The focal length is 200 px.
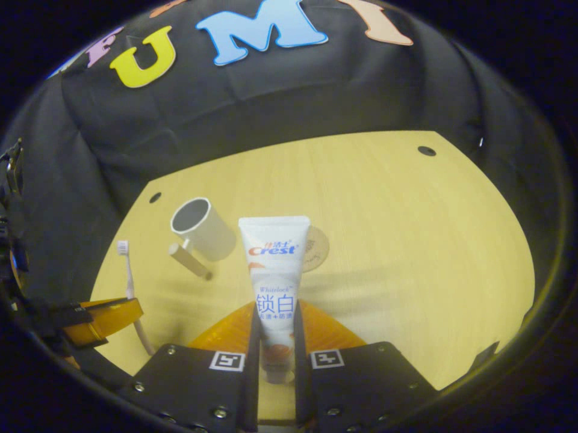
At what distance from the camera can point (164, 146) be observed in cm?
54.8

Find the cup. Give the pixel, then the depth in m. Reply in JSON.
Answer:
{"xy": [203, 230], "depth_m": 0.264}

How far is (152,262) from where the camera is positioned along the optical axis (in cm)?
34.7

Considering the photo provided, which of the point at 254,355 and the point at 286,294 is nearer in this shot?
the point at 254,355

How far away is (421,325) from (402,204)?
249 millimetres

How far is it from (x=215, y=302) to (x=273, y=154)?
46.7 cm

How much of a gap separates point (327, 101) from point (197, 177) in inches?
18.75

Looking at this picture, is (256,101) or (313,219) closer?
(313,219)

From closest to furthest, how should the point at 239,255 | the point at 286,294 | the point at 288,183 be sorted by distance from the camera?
the point at 286,294, the point at 239,255, the point at 288,183

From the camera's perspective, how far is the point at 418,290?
0.711ft

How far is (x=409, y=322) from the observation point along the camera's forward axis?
7.41 inches

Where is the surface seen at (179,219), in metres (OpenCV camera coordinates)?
(-0.183, 0.004, 0.288)

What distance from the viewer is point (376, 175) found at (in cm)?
40.1

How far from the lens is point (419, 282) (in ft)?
0.736

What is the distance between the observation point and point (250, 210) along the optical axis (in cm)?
40.0

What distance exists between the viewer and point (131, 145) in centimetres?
51.9

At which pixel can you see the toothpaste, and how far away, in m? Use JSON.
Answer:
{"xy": [275, 264], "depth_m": 0.104}

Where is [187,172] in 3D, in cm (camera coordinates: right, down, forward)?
(-35.5, -17.8, 60.4)

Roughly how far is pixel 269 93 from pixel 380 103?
0.324m

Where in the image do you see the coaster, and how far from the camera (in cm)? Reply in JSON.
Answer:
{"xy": [316, 248], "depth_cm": 30.5}
